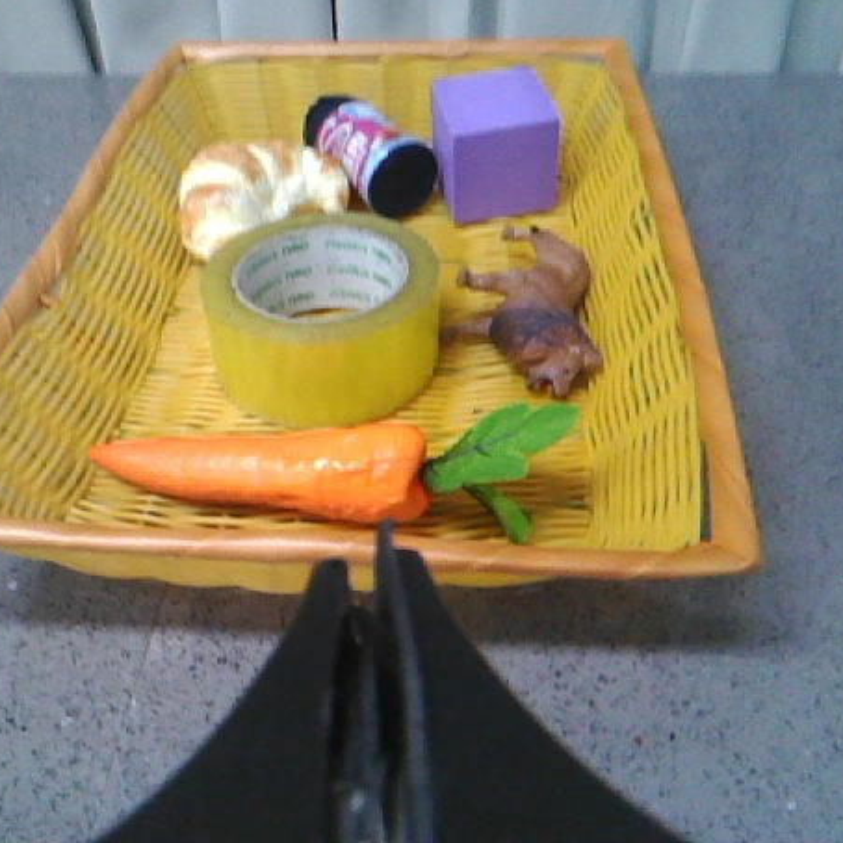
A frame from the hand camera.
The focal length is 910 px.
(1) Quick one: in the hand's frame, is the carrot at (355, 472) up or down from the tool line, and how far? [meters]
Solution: 0.082 m down
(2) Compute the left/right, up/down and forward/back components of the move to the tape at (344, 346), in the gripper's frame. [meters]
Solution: 0.008 m left; 0.051 m down; 0.262 m forward
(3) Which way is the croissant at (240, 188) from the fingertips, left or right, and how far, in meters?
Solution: 0.066 m left
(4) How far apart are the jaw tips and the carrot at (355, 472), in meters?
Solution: around 0.223 m
